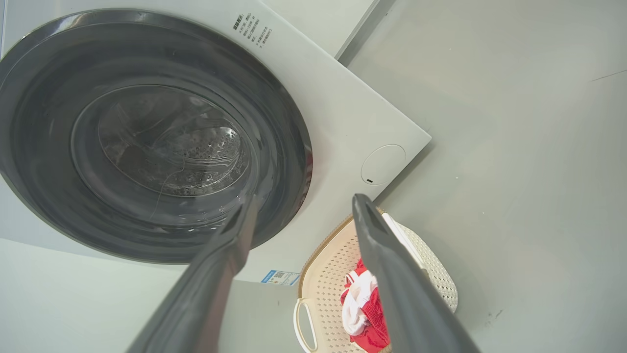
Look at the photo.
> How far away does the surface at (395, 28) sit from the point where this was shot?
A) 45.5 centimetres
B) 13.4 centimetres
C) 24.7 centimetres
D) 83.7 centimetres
D)
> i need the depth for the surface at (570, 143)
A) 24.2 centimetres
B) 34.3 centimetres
B)
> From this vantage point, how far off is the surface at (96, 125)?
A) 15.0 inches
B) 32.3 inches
A)
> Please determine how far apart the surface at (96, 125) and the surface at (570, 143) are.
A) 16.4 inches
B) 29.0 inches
B)
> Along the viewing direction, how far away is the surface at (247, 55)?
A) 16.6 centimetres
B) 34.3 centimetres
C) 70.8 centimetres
B)
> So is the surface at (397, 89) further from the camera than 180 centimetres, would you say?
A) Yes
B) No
B)
